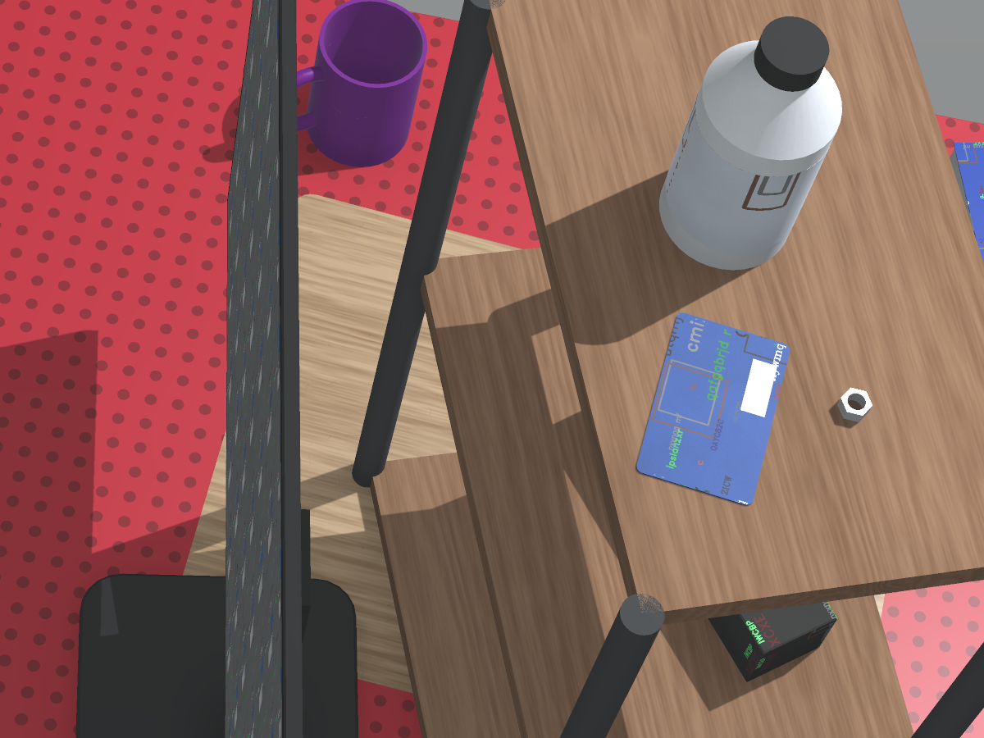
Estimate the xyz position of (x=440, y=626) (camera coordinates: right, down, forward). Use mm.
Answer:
(-32, 160, 1780)

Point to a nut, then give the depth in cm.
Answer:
[858,398], 130.2 cm

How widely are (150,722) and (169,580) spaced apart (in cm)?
9.4

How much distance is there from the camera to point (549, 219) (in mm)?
1326

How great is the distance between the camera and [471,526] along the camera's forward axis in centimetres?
181.6

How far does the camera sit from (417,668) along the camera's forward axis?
176.4cm

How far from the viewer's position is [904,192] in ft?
4.472

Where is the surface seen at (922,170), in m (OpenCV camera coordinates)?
(0.206, -0.094, 1.371)

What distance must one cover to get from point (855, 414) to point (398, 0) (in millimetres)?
1143

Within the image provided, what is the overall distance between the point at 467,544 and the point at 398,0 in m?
0.694

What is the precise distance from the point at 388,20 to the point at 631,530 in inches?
28.92

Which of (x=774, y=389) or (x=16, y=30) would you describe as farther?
(x=16, y=30)

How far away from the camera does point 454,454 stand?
1838 mm

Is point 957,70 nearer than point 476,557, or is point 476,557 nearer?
point 476,557

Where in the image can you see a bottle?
(752, 147)

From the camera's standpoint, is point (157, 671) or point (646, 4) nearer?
point (646, 4)

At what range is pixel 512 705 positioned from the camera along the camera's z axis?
1762 mm

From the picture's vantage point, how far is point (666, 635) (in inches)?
59.74

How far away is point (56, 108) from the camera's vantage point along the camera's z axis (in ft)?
6.350
